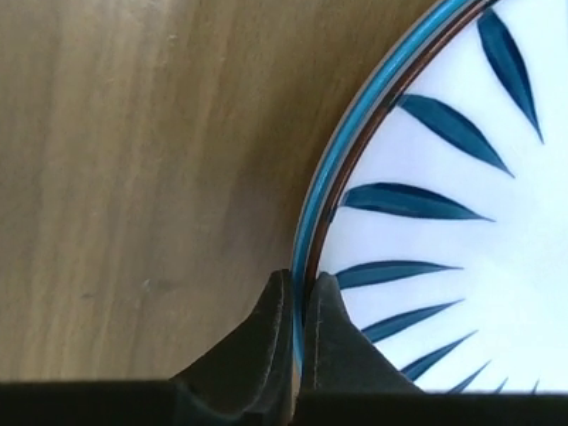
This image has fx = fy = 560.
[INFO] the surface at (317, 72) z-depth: 6 inches
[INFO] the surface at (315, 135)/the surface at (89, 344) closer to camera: the surface at (315, 135)
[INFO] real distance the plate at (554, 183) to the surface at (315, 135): 3 inches
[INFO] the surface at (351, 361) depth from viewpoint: 3 inches
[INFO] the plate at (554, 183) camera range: 7 inches
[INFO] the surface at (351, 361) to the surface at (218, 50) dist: 4 inches
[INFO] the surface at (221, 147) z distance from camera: 7 inches
